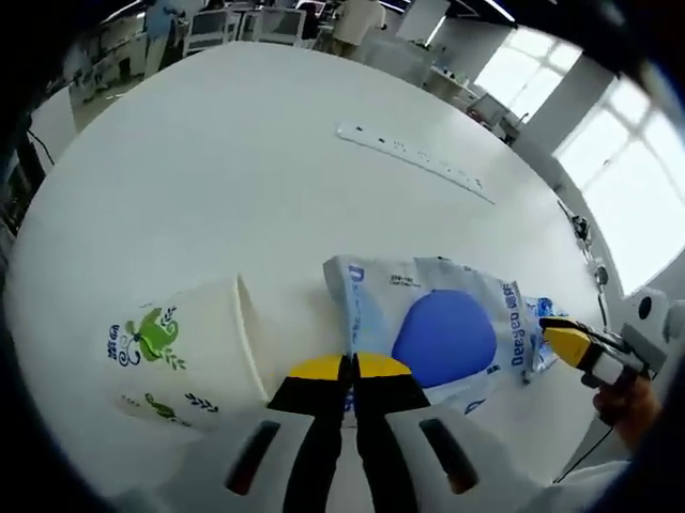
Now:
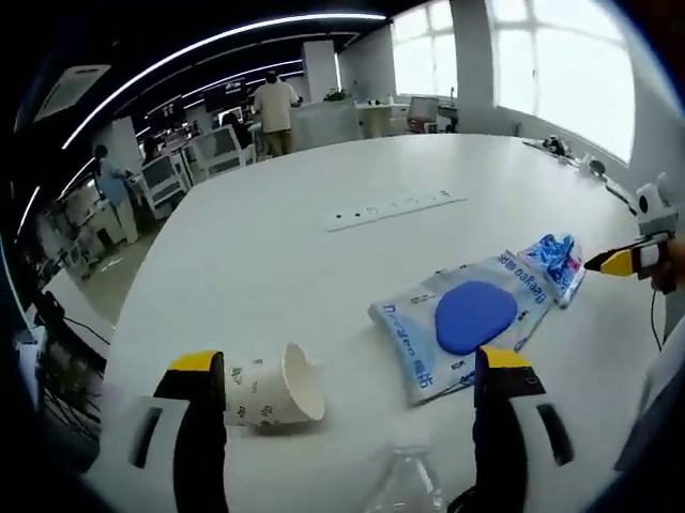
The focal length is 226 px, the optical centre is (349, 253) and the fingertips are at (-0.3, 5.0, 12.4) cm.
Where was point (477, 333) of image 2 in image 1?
[440, 367]
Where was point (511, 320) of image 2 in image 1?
[480, 367]
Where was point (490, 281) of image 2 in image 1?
[484, 307]
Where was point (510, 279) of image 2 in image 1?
[502, 318]
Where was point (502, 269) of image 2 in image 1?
[501, 301]
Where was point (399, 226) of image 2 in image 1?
[419, 179]
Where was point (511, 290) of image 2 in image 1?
[497, 331]
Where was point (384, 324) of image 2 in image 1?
[342, 293]
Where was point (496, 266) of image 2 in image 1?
[497, 293]
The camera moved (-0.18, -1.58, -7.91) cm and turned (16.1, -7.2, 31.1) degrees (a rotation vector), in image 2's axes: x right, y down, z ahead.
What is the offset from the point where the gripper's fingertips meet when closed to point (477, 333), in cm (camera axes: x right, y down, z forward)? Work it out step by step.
Match in image 1: (440, 367)
Lens distortion: significant, but it mostly cancels in the depth
Without the rotation = (440, 367) rotated by (-16.1, 7.2, -31.1) degrees = (573, 377)
Shift in x = 573 - 477 = 96 px
Pixels from centre = 573 - 349 = 224 px
Depth = (focal length * move right - pixels from centre * move ahead) / shift = (226 * (-0.18) - 224 * (-7.91)) / 96 = (-40.68 - (-1771.84)) / 96 = 1731.16 / 96 = 18.0 cm
Right of the camera ~ 12.2 cm
Down from the camera ~ 7.6 cm
Offset = (right, down, depth) - fingertips = (12.2, 7.6, 18.0) - (-0.3, 5.0, 12.4) = (12.5, 2.6, 5.6) cm
Is that point where the fingertips would close? no
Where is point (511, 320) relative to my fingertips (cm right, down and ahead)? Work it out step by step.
Match in image 1: (480, 367)
Lens distortion: significant, but it mostly cancels in the depth
Without the rotation = (480, 367) rotated by (-16.1, 7.2, -31.1) degrees = (619, 351)
Shift in x = 619 - 511 = 108 px
Pixels from centre = 619 - 349 = 270 px
Depth = (focal length * move right - pixels from centre * move ahead) / shift = (226 * (-0.18) - 270 * (-7.91)) / 108 = (-40.68 - (-2135.7)) / 108 = 2095.02 / 108 = 19.4 cm
Right of the camera ~ 17.7 cm
Down from the camera ~ 7.3 cm
Offset = (right, down, depth) - fingertips = (17.7, 7.3, 19.4) - (-0.3, 5.0, 12.4) = (18.0, 2.3, 7.0) cm
Is that point where the fingertips would close? no
